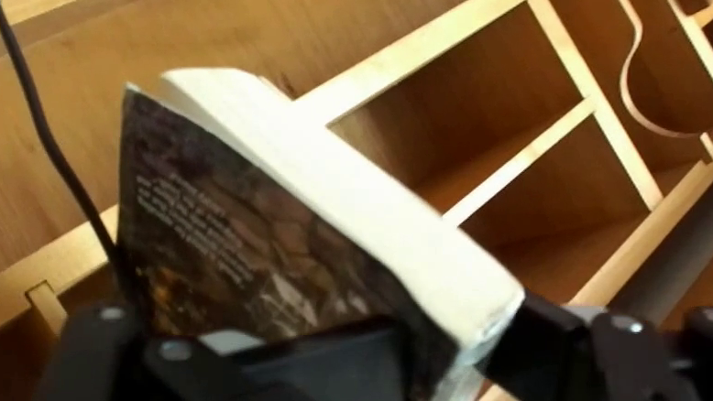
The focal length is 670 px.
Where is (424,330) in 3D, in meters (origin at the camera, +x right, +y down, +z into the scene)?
(0.014, 0.027, 0.138)

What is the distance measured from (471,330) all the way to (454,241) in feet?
0.071

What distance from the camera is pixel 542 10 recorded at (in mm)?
439

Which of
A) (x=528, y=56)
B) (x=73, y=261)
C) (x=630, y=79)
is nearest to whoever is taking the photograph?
(x=73, y=261)

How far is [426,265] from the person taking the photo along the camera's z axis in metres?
0.143

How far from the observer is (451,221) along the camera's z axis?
36.0 centimetres

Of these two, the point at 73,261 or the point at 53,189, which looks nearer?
the point at 73,261

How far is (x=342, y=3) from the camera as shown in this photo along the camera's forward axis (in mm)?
533

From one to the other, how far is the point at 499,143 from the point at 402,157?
0.264 feet

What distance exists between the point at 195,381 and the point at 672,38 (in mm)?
519

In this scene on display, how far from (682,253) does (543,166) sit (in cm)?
10.2

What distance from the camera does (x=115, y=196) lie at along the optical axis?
0.407m

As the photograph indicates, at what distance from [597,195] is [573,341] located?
1.166 ft

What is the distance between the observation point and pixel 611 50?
492mm

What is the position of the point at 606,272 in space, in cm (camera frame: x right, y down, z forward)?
(14.6, 4.3, 41.3)

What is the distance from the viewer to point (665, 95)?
0.551m

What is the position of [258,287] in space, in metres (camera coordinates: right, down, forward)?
(-0.024, 0.022, 0.165)

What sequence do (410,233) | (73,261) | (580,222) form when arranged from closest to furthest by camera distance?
(410,233)
(73,261)
(580,222)

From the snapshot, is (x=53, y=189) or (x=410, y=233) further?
(x=53, y=189)

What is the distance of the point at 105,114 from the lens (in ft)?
1.355

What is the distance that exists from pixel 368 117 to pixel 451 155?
7.2 cm

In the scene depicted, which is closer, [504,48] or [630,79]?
[504,48]

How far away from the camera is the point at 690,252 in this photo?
0.452m
